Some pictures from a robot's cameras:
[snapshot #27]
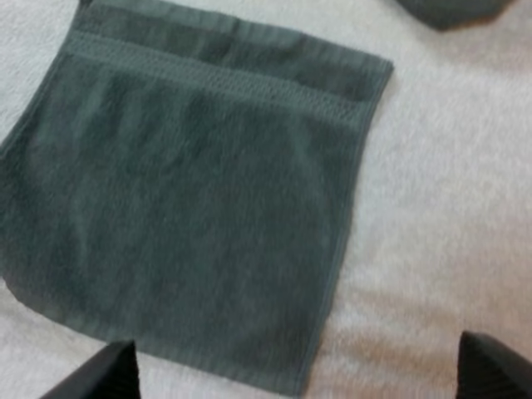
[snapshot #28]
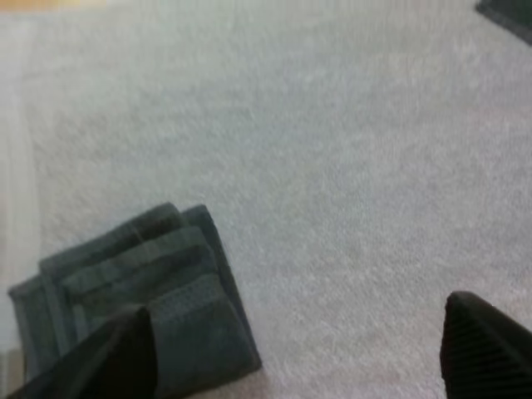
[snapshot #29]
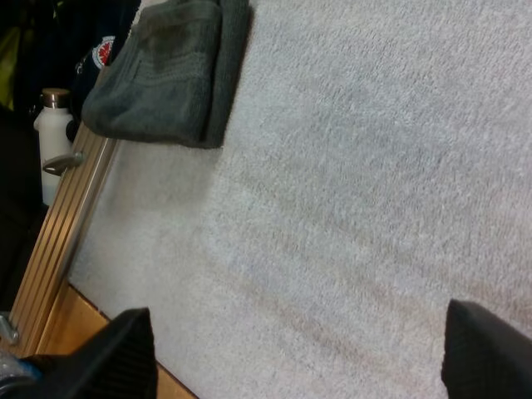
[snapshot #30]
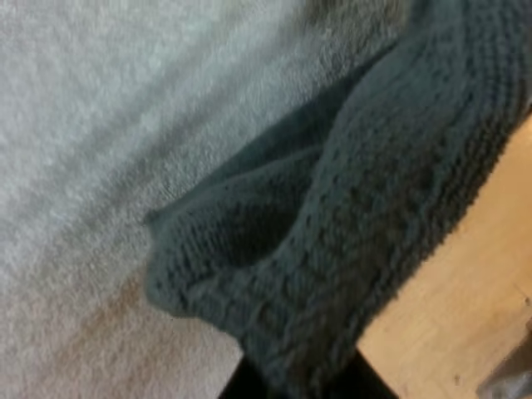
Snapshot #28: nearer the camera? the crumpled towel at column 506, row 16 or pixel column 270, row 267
Pixel column 270, row 267
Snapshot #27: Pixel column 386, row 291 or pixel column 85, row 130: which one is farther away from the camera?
Pixel column 85, row 130
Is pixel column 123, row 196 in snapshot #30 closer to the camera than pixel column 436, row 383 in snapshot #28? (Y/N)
Y
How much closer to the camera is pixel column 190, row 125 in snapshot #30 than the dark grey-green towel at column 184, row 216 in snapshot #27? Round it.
10 cm
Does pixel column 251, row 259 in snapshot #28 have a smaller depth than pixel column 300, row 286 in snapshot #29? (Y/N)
N
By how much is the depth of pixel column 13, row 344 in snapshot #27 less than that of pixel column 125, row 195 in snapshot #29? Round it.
16 cm
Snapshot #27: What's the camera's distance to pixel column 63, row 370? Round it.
39 cm
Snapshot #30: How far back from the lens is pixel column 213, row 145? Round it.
31 cm
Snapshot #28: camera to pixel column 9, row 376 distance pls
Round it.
40 cm
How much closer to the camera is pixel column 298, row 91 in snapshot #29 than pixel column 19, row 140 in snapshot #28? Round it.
10 cm
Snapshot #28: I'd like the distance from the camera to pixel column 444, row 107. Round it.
53 cm
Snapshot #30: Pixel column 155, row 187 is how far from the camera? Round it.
31 cm
